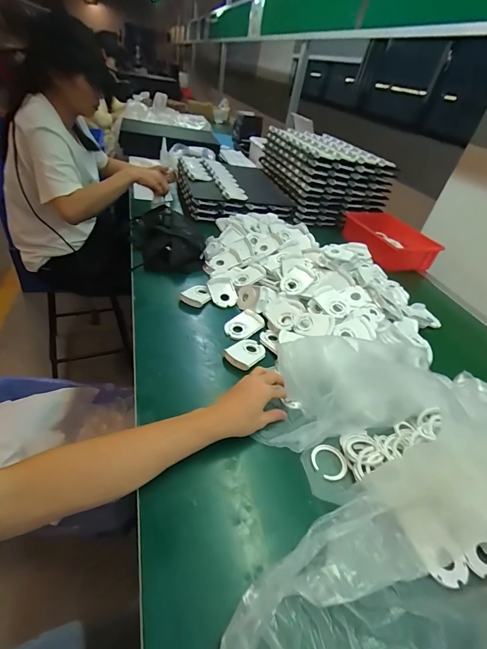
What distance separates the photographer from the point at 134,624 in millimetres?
453

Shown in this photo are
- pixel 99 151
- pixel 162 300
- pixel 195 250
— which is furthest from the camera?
pixel 99 151

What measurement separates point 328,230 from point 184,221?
0.662 metres

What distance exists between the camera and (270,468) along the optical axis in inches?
20.43

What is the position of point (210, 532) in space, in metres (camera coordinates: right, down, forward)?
(-0.038, 0.241, 0.370)

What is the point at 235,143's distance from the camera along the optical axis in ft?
7.533

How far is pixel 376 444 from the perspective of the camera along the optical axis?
47.4 cm

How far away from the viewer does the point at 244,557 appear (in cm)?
35.5

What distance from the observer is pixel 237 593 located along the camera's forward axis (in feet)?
1.082

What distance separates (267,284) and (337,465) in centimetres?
44.0

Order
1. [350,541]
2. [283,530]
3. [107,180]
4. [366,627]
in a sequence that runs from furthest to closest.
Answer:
[107,180] > [283,530] > [350,541] > [366,627]

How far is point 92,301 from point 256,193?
3.494 ft

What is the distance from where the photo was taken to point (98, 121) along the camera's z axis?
2209 millimetres

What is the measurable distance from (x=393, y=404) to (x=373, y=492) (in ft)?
0.478

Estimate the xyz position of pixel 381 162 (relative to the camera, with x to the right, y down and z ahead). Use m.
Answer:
(0.511, -0.598, 1.187)

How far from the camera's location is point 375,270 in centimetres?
82.9

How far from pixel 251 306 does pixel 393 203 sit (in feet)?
3.200

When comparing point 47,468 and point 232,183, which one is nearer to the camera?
point 47,468

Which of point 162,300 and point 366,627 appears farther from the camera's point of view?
point 162,300

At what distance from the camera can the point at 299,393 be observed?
46.3 centimetres

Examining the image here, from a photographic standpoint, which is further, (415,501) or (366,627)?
(415,501)

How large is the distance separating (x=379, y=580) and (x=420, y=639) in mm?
54

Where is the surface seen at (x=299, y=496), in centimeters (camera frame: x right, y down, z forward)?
(8.6, 26.5, 49.4)
